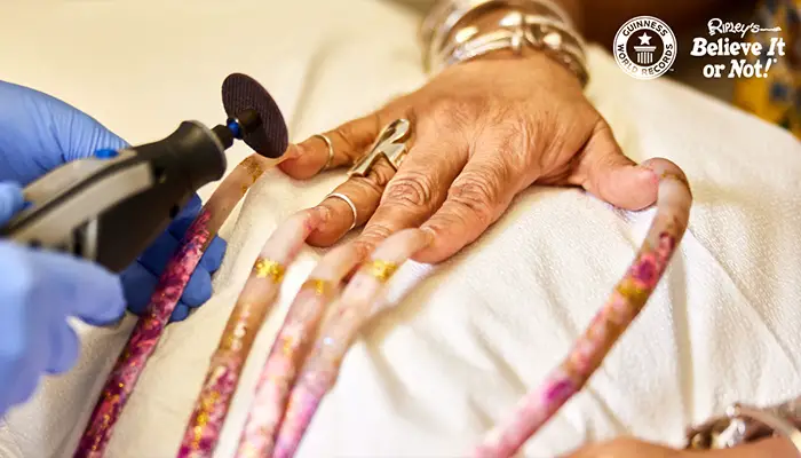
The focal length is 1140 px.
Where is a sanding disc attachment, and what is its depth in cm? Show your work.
Location: (262, 107)
Edges: (229, 74), (282, 155)
Size in pixels = √((282 − 229)² + (155 − 74)²) = 97 px
Actual size ≈ 3.7 cm
Depth = focal length × actual size ÷ size in pixels = 1140 × 3.7 ÷ 97 = 43.5 cm
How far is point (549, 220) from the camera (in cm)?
45.5
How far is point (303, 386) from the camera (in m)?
0.395
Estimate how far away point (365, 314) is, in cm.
40.9
